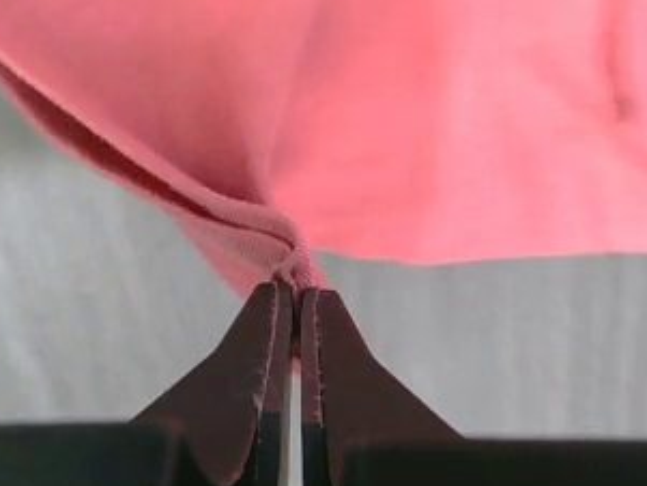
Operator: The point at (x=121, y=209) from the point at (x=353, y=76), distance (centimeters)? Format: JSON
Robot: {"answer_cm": 7.3}
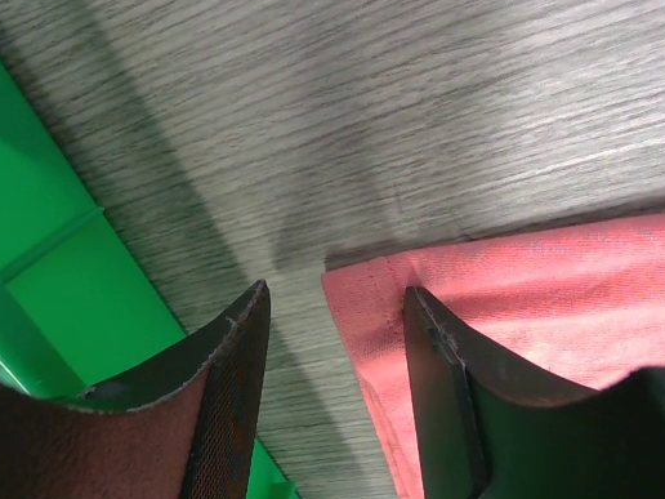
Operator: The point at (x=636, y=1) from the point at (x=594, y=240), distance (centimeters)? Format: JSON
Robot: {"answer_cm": 5.8}
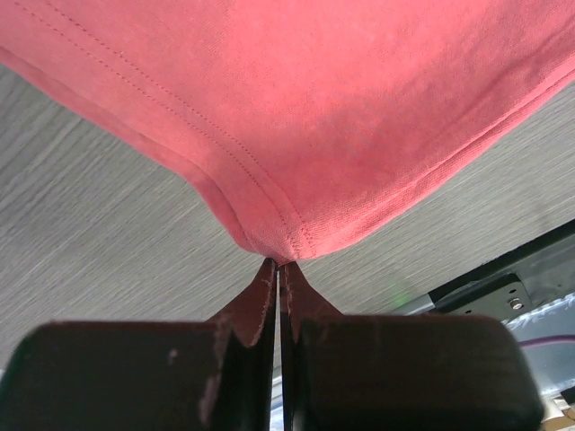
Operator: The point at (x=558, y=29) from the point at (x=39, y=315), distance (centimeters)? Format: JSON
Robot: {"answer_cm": 32.4}
